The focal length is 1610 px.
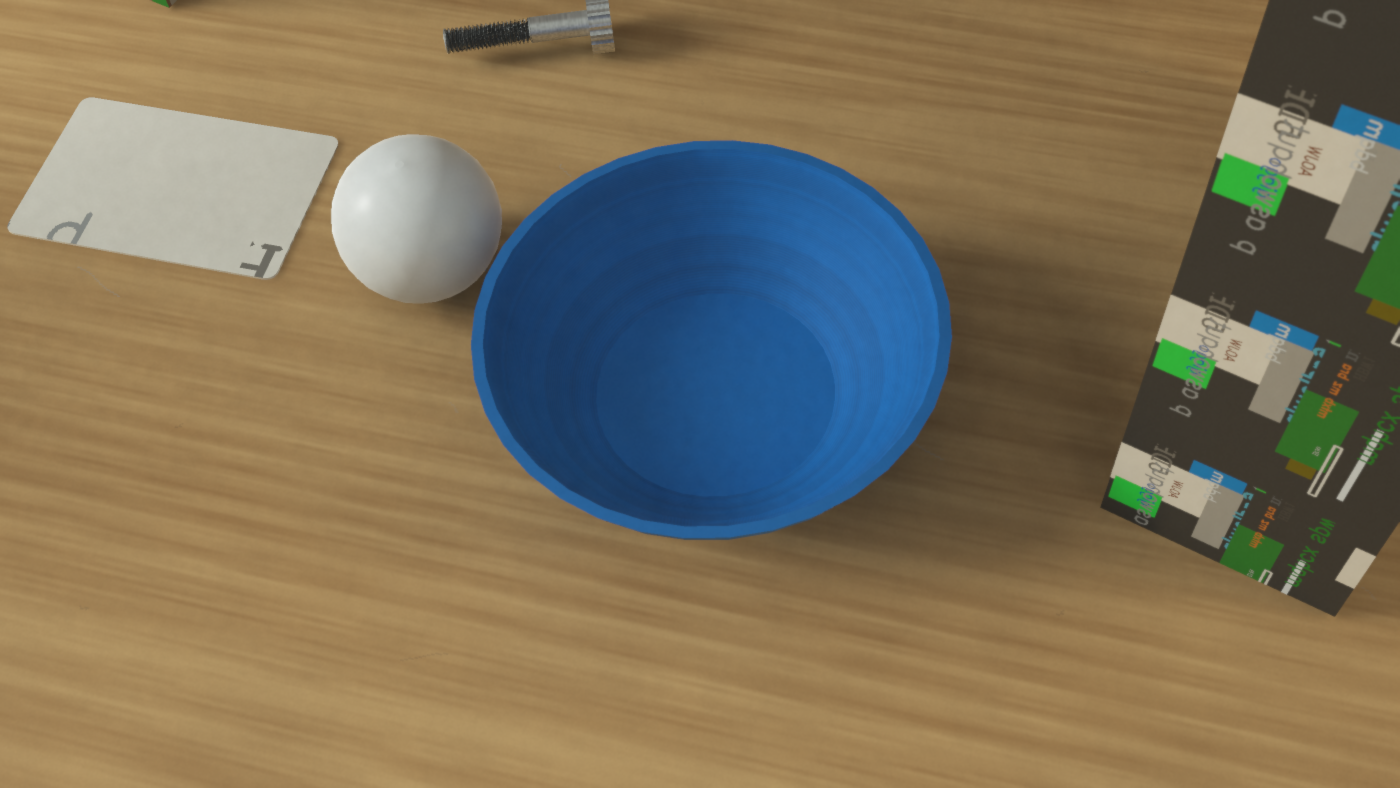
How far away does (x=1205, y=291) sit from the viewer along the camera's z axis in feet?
1.049

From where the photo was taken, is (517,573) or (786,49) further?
(786,49)

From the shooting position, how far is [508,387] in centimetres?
40.2

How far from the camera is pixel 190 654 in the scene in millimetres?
397

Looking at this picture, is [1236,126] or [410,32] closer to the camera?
[1236,126]

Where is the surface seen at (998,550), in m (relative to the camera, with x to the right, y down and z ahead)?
(0.074, 0.039, 0.400)

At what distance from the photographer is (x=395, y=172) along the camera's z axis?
41.7 centimetres

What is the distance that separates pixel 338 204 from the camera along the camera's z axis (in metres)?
0.424

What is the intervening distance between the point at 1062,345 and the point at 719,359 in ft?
0.303

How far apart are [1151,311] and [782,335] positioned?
10.0cm

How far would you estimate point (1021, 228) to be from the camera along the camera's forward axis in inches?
17.83

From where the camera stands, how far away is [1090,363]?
428mm

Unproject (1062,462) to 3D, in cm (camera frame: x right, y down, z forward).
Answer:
(9.3, 1.8, 41.2)

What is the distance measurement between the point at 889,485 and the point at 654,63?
16.2 centimetres

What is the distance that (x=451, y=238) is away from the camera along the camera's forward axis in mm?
419

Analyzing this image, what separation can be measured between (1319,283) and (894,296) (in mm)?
132

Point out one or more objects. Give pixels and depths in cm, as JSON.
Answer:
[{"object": "card", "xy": [176, 187], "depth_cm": 47.7}, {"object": "bowl", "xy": [711, 339], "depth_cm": 43.4}]

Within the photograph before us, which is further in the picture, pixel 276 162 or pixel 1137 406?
pixel 276 162
